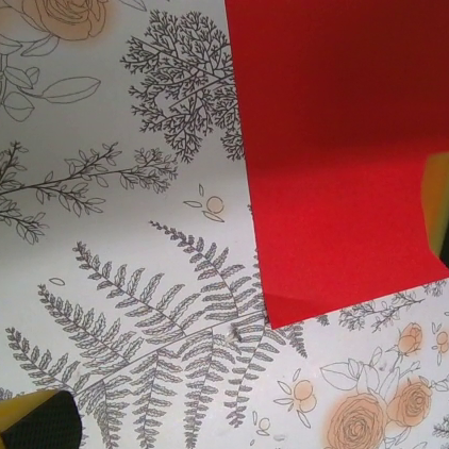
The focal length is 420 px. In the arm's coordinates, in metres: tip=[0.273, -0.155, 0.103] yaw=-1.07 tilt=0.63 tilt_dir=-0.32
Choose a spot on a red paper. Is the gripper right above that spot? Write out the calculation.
Red paper: at (355, 87)
Where the gripper would land: (176, 333)
Gap right in the image ~ 0.092 m
Gap up in the image ~ 0.114 m
Image right, in the arm's axes = (cos(yaw), sin(yaw)) = (cos(-1.07), sin(-1.07)) = (0.480, -0.877)
Image up, in the arm's axes = (-sin(yaw), cos(yaw)) = (0.877, 0.480)
Move = gap right * image right + gap up * image up = 0.092 * (0.480, -0.877) + 0.114 * (0.877, 0.480) = (0.144, -0.026) m
New position = tip + move = (0.273, -0.155) + (0.144, -0.026) = (0.417, -0.181) m
Length of the move = sqrt(0.144**2 + (-0.026)**2) = 0.146 m
Lined up (within 0.02 m)? 0.146 >= 0.02, so no
